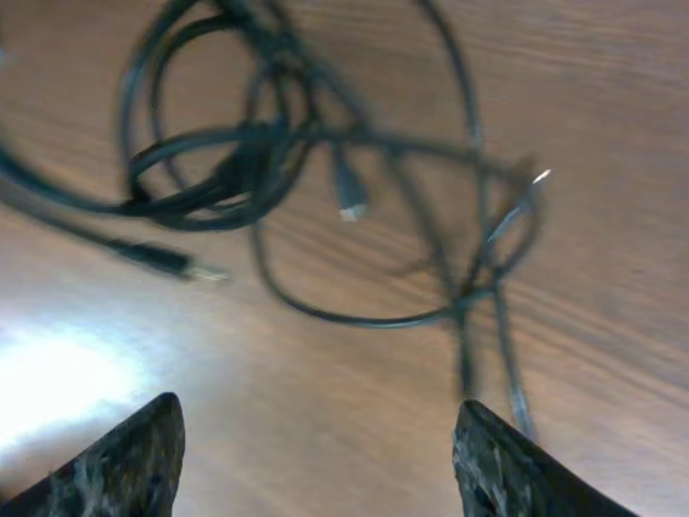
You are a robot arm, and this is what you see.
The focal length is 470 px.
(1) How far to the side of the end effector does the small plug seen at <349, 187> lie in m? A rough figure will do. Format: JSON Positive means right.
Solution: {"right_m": 0.02}
